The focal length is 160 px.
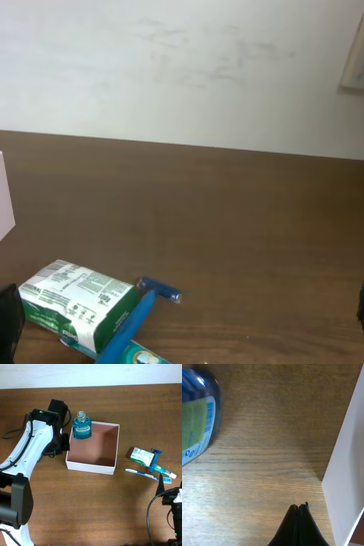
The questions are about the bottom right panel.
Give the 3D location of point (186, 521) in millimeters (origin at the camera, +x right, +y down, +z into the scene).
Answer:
(-115, 90, 243)

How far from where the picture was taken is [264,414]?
6.66 inches

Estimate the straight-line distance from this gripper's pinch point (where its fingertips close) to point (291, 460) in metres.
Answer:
0.09

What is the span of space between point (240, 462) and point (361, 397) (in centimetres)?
14.0

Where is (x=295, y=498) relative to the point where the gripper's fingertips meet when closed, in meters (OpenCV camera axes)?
(0.013, 0.020, 0.108)

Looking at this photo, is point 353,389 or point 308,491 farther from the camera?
point 308,491

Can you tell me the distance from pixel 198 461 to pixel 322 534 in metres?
0.18

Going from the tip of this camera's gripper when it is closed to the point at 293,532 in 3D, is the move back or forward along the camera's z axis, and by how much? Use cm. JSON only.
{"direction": "back", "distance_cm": 3.1}

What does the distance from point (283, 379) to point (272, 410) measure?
31mm

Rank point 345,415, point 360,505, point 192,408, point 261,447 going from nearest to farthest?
point 360,505 → point 192,408 → point 345,415 → point 261,447

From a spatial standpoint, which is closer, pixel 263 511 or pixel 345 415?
pixel 345 415

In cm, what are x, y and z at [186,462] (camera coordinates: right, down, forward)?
(-7.0, 0.6, 14.7)

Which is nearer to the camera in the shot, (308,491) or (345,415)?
(345,415)

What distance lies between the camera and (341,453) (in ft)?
0.47

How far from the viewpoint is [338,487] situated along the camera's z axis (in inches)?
5.29

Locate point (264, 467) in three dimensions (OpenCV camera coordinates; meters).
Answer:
(-0.009, 0.014, 0.192)

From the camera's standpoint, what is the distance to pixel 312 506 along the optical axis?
0.20m

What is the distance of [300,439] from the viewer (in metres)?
0.17

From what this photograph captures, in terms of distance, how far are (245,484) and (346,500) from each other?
0.415ft

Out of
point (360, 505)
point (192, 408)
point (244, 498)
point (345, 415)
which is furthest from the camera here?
point (244, 498)

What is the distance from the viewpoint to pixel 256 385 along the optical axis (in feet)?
0.53

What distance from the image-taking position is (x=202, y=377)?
0.500ft

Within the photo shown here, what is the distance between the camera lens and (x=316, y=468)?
182 mm

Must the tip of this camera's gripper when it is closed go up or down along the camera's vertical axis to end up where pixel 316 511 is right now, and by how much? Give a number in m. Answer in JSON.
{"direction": "down", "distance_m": 0.040}

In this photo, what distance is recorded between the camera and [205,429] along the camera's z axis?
15.2cm

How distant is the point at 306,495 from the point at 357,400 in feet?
0.40

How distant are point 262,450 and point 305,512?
11.4 cm
